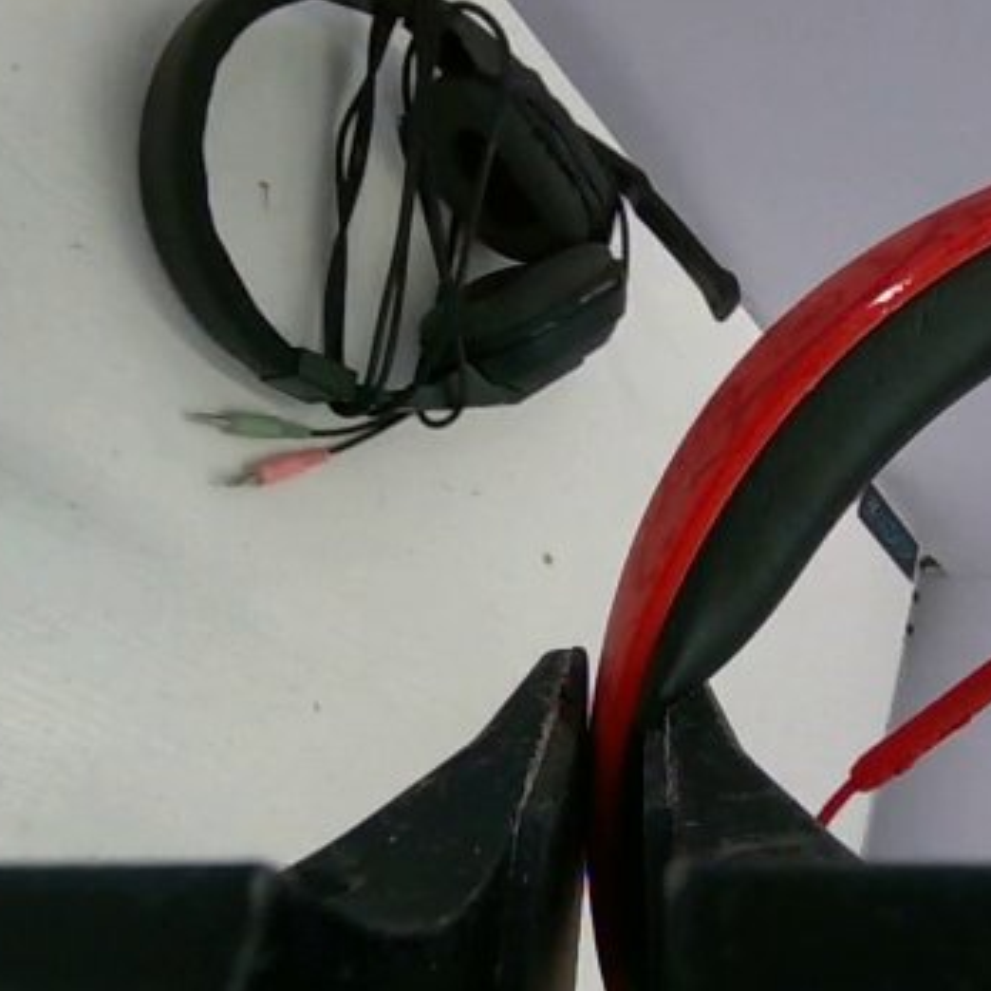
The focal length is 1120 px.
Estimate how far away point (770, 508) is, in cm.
11.3
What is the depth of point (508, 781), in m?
0.10
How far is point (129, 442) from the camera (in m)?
0.37
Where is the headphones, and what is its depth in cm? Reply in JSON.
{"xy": [505, 172], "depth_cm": 43.7}
